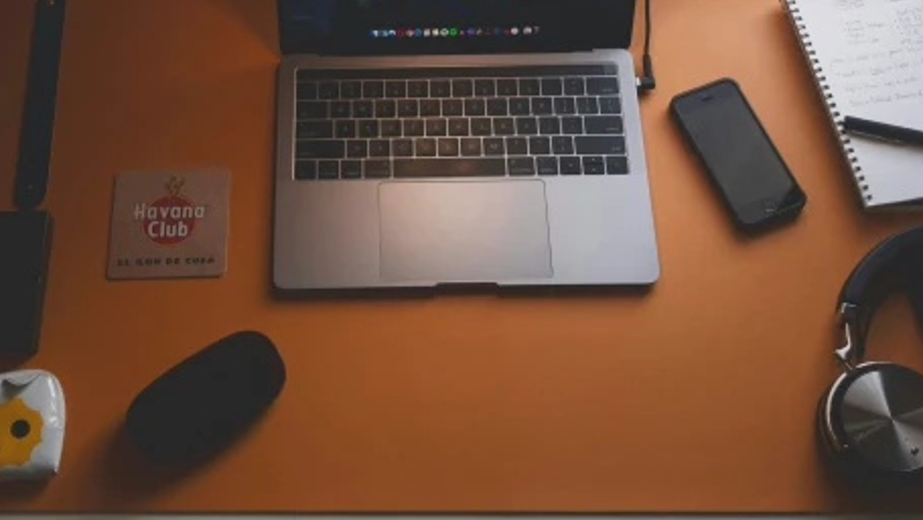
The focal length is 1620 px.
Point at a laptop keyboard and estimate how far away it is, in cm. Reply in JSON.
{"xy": [461, 120], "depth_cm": 132.1}
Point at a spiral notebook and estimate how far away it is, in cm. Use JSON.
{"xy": [907, 82], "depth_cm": 133.0}
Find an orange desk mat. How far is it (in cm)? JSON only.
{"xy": [443, 354], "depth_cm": 124.1}
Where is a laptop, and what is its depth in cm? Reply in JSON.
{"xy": [461, 53], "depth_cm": 134.2}
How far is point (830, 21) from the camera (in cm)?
137.0
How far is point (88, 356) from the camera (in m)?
1.24
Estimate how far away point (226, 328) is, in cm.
125.2
